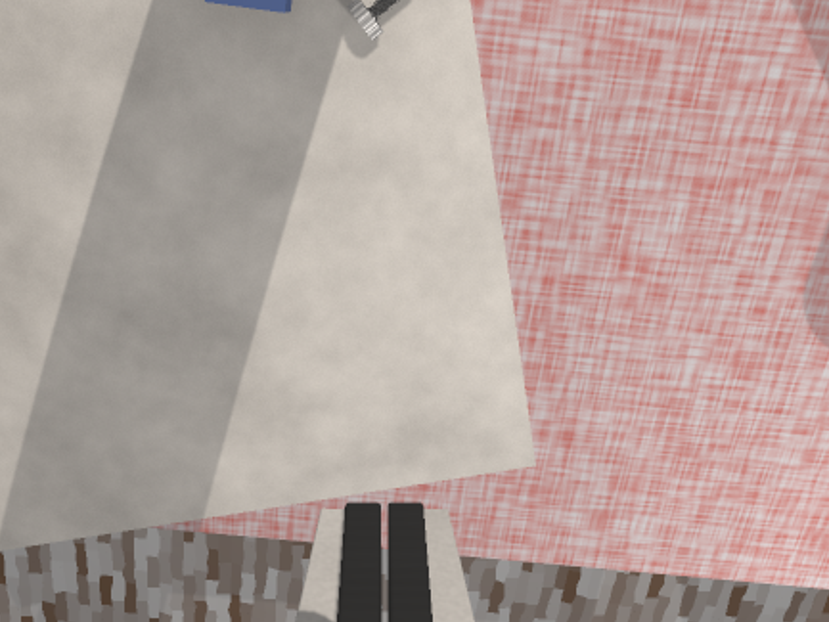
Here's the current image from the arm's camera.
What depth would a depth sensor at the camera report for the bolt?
351 mm
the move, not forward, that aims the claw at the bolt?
2 mm left; 74 mm up
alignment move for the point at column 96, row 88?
142 mm left; 36 mm up
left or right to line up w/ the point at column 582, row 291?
Right
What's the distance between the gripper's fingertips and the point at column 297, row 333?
316 mm
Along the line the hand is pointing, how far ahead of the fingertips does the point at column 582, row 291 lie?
298 mm
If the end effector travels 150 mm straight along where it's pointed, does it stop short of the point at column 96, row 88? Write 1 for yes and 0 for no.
1
